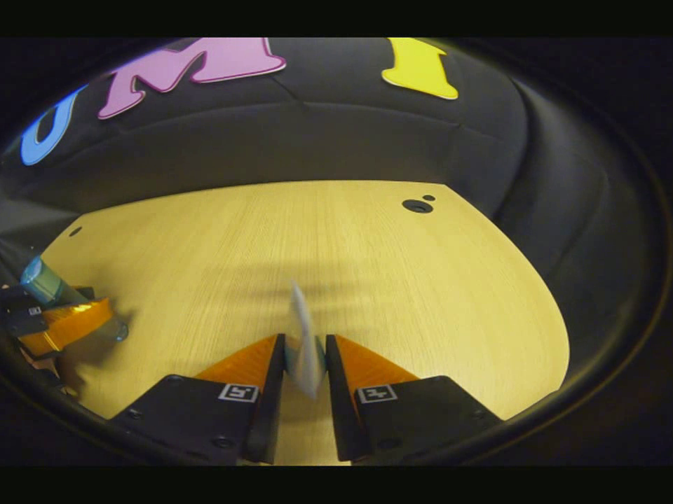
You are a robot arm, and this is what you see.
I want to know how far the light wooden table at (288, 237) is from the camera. Approximately 27.1 centimetres.
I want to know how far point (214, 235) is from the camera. Approximately 26.7 centimetres.
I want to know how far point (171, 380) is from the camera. Approximately 5.0 centimetres.
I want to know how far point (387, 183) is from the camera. Approximately 45.4 centimetres.
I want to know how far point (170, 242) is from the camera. Approximately 25.0 centimetres.
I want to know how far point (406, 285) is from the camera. Approximately 21.3 centimetres.
